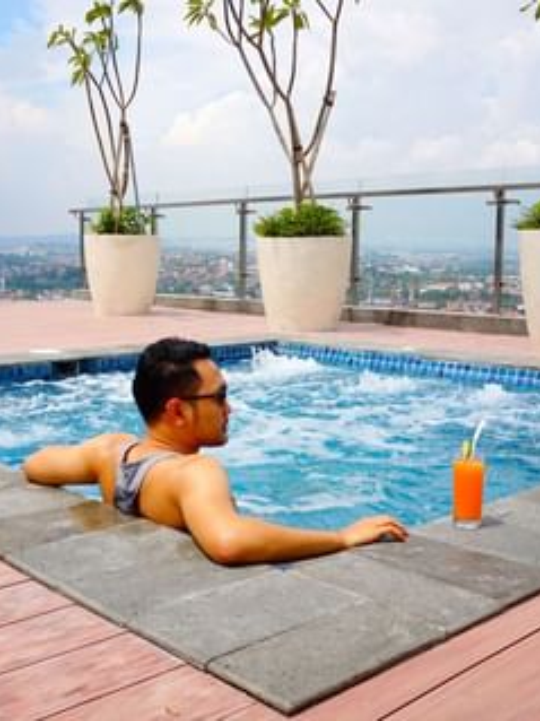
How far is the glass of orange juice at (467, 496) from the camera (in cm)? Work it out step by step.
Opposite edges: (469, 457), (468, 527)
Real span ≈ 17.6 cm
Apparent span = √((469 - 468)² + (527 - 457)²) = 70 px
Focal length ≈ 820 px
Depth = focal length · real span / apparent span = 820 · 17.6 / 70 = 206.2 cm
